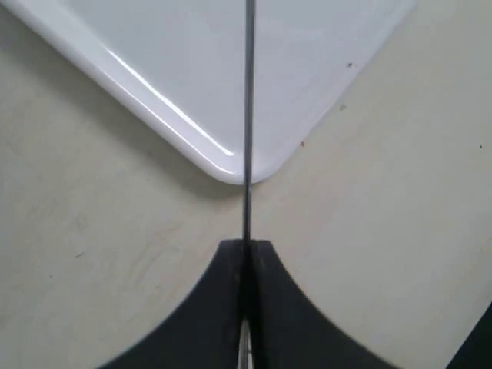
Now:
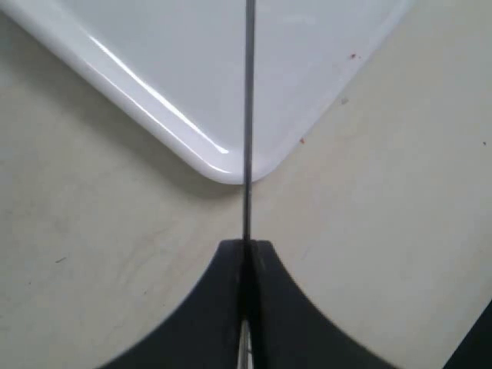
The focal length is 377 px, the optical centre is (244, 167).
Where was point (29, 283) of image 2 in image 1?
[48, 277]
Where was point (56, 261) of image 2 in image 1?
[73, 257]
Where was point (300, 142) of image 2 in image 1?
[301, 145]
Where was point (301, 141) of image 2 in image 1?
[302, 144]
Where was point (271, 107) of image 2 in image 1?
[274, 112]
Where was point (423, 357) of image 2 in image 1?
[426, 356]
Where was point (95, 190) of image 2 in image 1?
[110, 190]
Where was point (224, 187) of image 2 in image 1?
[230, 187]
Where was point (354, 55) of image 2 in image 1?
[350, 64]
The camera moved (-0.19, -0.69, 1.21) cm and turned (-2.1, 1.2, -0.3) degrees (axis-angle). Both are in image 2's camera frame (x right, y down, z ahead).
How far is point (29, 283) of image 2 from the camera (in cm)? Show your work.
In image 1: (48, 277)
Lens distortion: small
Without the rotation = (48, 277) rotated by (2.1, -1.2, 0.3) degrees = (39, 262)
Disparity in y = 262 - 283 = -21 px
Pixels from centre = 262 - 167 = 95 px
Depth = (focal length * move down - pixels from centre * move ahead) / disparity = (377 * (-0.69) - 95 * 1.21) / (-21) = (-260.13 - 114.95) / (-21) = -375.08 / (-21) = 17.9 cm
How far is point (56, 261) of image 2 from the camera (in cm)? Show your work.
In image 1: (73, 257)
Lens distortion: small
Without the rotation = (73, 257) rotated by (2.1, -1.2, 0.3) degrees = (64, 242)
Disparity in y = 242 - 261 = -19 px
Pixels from centre = 242 - 167 = 75 px
Depth = (focal length * move down - pixels from centre * move ahead) / disparity = (377 * (-0.69) - 75 * 1.21) / (-19) = (-260.13 - 90.75) / (-19) = -350.88 / (-19) = 18.5 cm
